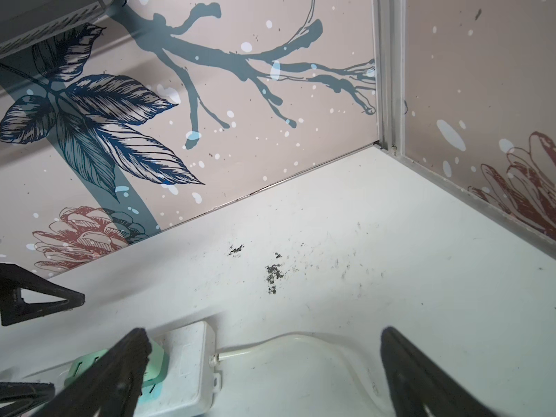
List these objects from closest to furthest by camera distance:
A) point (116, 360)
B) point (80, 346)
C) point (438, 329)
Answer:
point (116, 360) → point (438, 329) → point (80, 346)

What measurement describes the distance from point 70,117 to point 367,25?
0.571 meters

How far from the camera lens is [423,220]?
13.27 inches

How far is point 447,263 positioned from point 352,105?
1.151 feet

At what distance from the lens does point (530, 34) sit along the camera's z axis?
9.86 inches

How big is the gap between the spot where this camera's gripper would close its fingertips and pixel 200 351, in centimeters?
19.6

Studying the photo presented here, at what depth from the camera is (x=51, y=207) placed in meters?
0.474

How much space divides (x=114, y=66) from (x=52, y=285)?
0.344 meters

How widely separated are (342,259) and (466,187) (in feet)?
0.861

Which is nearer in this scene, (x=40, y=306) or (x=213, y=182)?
(x=40, y=306)

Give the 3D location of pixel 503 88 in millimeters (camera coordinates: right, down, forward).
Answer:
(268, -134, 295)

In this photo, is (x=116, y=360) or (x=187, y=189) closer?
(x=116, y=360)

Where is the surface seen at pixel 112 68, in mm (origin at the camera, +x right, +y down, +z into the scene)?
(-290, -229, 387)

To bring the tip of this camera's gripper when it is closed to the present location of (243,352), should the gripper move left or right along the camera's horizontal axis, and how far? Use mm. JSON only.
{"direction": "left", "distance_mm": 32}

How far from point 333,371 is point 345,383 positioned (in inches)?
0.55

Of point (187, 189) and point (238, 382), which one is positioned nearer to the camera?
point (238, 382)

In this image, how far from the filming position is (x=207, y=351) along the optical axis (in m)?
0.258

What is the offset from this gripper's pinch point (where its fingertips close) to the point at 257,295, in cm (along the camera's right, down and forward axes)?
(-2.2, 6.2, 22.4)

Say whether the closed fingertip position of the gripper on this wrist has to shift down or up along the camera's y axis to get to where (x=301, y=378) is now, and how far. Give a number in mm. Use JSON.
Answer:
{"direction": "down", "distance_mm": 108}

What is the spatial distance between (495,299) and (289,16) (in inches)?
18.50

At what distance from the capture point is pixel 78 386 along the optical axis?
6.2 centimetres

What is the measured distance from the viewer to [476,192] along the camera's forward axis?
1.296 feet

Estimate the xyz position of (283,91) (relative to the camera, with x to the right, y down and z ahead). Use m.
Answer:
(0.008, -0.220, 0.466)

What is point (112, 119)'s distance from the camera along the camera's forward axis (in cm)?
42.5

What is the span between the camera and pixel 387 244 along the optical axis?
324 mm

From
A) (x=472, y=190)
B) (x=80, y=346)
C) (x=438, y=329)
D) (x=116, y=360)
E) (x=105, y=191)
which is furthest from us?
(x=105, y=191)

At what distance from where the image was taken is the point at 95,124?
421 mm
